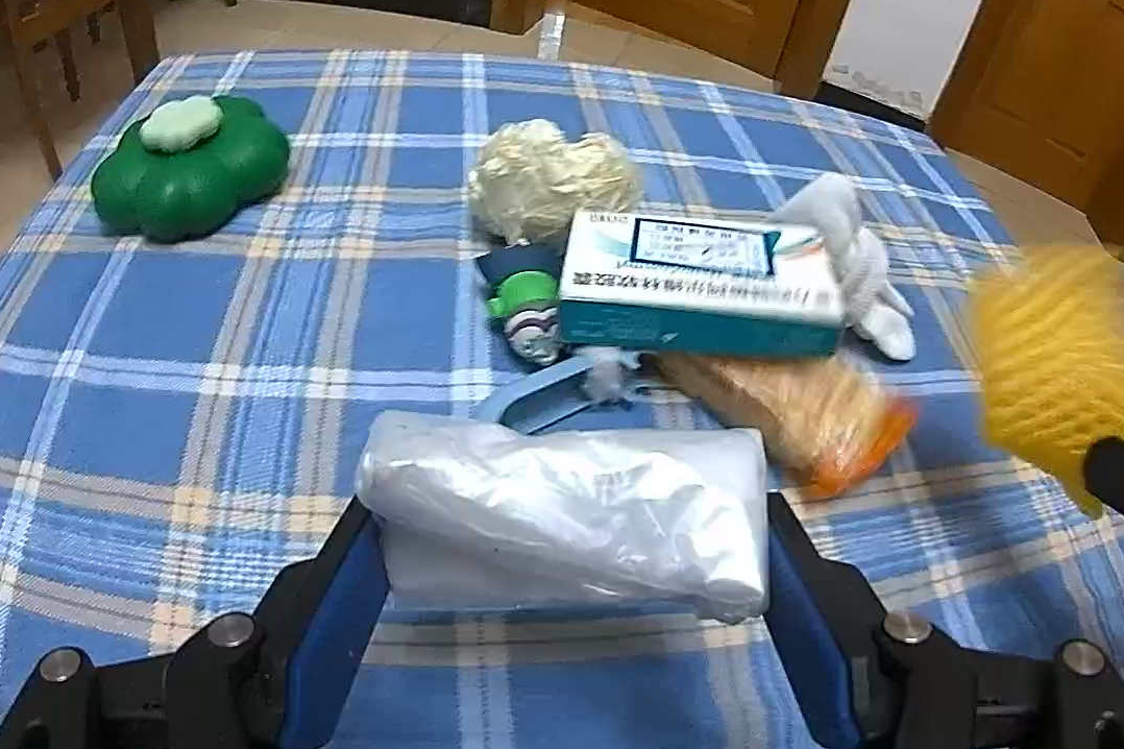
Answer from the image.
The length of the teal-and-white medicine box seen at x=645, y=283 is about 8.9 cm.
